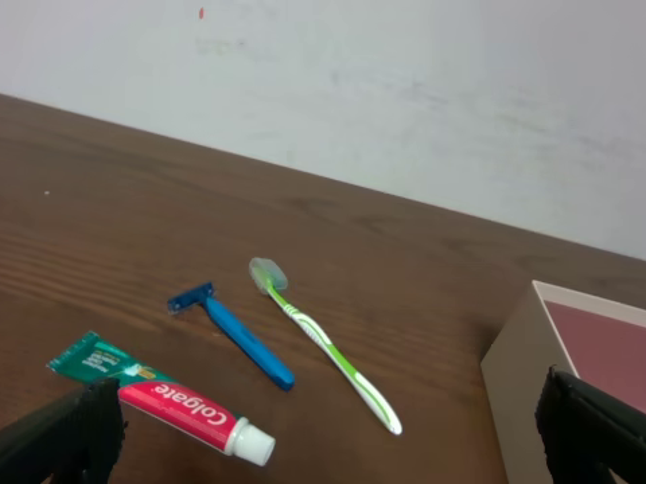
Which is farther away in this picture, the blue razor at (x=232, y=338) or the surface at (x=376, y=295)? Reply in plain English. Farther: the surface at (x=376, y=295)
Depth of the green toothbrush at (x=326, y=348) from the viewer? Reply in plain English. I'd estimate 334mm.
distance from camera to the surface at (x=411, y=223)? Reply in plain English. Its depth is about 567mm.
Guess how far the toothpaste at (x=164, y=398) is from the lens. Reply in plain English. That's 255mm.
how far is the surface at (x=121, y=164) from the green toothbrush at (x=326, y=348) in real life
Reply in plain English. Approximately 352mm.
